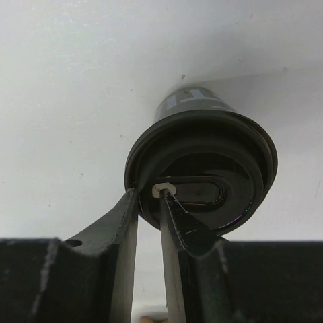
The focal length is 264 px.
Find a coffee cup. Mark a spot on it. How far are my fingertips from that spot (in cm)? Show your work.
Where the fingertips would meet: at (148, 193), depth ≈ 14.9 cm
Coffee cup: at (201, 159), depth ≈ 13.7 cm
Forward = object depth - fingertip depth = 13.7 - 14.9 = -1.2 cm
Right of the fingertips ≈ 2.8 cm
Down from the fingertips ≈ -1.9 cm
Distance = sqrt(forward^2 + right^2 + down^2) = sqrt((-1.2)^2 + 2.8^2 + (-1.9)^2) = 3.6 cm
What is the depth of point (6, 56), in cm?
21.8
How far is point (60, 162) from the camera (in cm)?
27.5
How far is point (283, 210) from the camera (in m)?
0.305
